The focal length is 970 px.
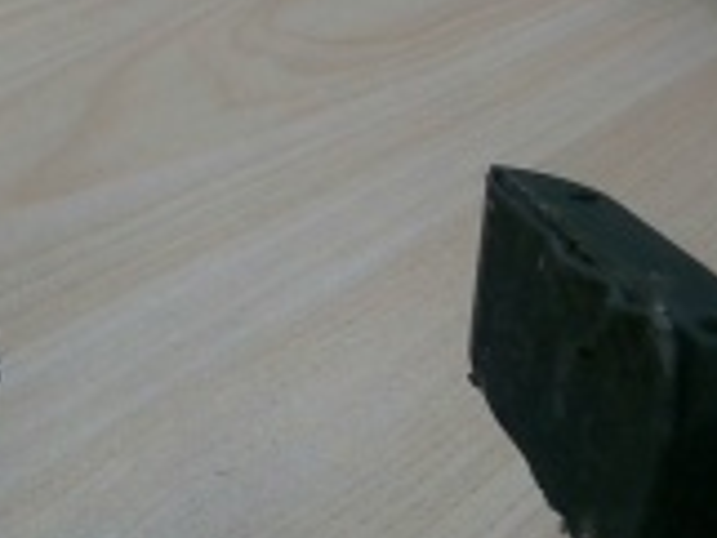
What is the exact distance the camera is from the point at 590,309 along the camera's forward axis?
8.7 centimetres

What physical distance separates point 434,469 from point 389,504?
0.012 m

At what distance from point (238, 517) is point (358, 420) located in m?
0.030

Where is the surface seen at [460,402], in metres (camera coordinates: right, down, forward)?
(0.017, 0.024, 0.187)

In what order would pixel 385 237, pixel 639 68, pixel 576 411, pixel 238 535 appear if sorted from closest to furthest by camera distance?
pixel 576 411
pixel 238 535
pixel 385 237
pixel 639 68

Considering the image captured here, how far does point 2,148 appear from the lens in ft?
0.635

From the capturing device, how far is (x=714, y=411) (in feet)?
0.256

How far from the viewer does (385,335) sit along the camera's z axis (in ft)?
0.628

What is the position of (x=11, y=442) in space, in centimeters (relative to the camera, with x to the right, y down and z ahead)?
(-5.7, 2.9, 15.5)

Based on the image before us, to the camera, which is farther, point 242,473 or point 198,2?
point 198,2

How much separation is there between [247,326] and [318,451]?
0.089ft

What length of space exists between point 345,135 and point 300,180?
0.067 ft

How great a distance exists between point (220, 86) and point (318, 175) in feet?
0.111

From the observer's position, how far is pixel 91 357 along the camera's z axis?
169 mm

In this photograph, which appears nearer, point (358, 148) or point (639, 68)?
point (358, 148)

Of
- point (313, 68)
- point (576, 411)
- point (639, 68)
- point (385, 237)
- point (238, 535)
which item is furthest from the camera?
point (639, 68)

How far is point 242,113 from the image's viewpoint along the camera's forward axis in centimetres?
22.1

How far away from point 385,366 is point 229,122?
69mm

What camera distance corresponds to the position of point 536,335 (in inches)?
3.79

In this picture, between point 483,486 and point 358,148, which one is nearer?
point 483,486

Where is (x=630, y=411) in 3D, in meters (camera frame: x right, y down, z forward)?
(0.020, 0.011, 0.083)

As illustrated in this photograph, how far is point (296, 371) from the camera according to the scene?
0.180 m

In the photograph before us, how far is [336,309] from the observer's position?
0.630 feet
